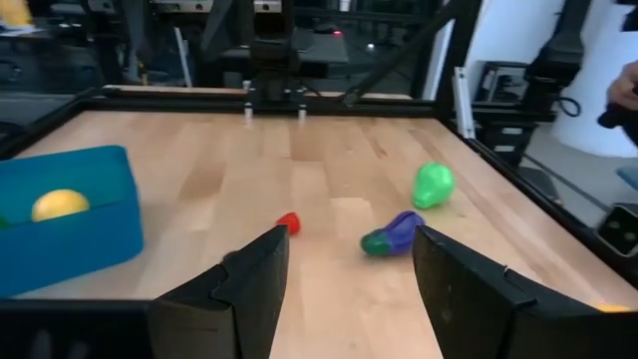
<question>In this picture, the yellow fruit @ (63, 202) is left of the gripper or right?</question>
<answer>left</answer>
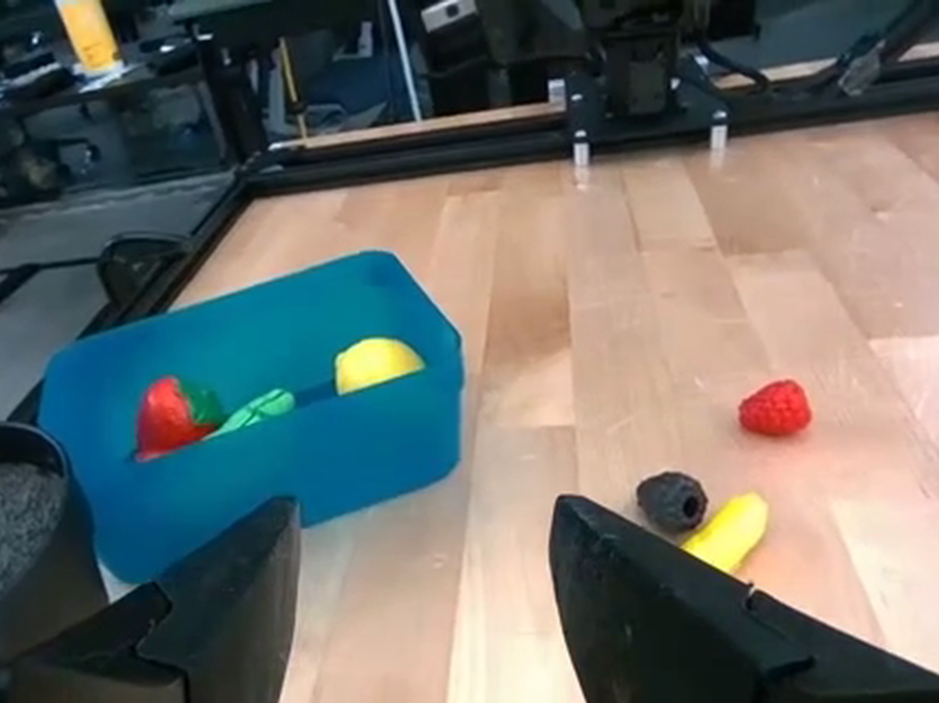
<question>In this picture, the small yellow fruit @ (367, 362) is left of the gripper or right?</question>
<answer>left</answer>
